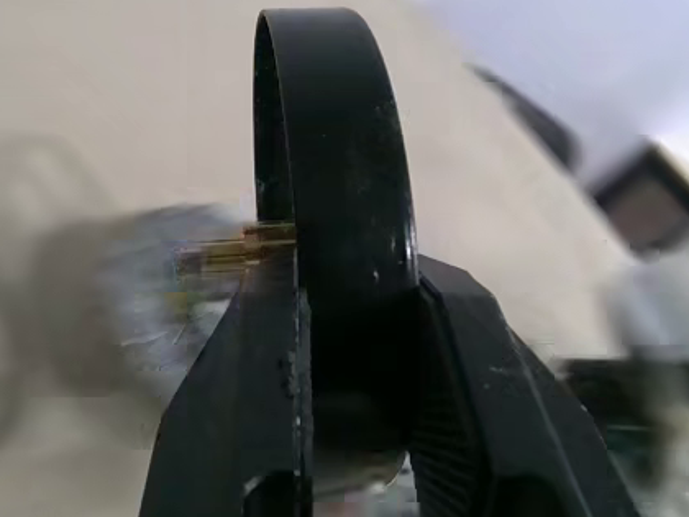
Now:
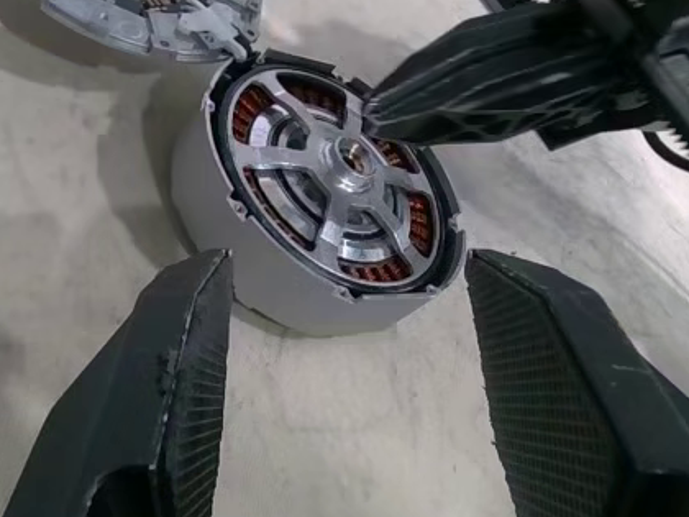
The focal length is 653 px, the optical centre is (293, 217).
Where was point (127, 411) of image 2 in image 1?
on the gripper
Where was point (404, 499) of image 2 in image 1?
out of view
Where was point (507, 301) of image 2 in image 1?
on the gripper
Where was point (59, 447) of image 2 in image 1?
on the gripper
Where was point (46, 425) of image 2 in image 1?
on the gripper
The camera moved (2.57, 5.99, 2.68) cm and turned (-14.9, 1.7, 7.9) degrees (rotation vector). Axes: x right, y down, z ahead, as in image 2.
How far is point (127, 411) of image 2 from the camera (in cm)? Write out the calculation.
In image 1: it moves with the camera, so can't triangulate
Depth by eye ≈ 6.5 cm
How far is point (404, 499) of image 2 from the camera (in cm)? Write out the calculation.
In image 1: out of view, so can't triangulate
Depth by eye ≈ 16.4 cm
